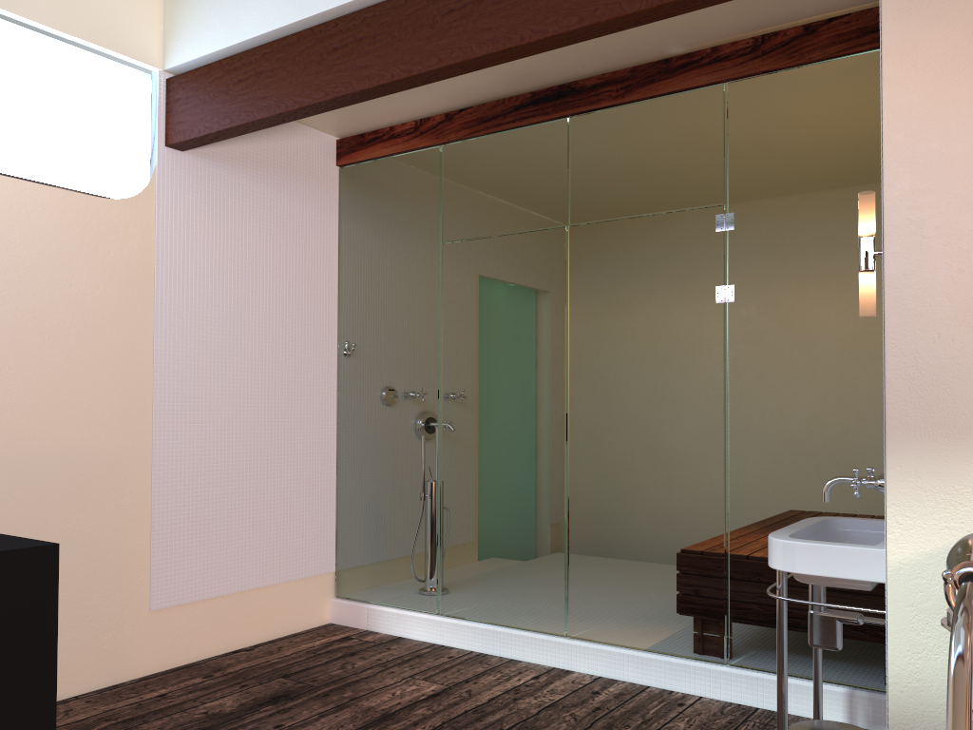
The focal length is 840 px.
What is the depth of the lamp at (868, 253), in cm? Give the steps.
Edge pixels: (866, 190), (867, 316)
True size ≈ 33.1 cm
Apparent size = √((867 − 866)² + (316 − 190)²) = 126 px
Distance from the camera = focal length × true size / apparent size = 840 × 33.1 / 126 = 220.7 cm
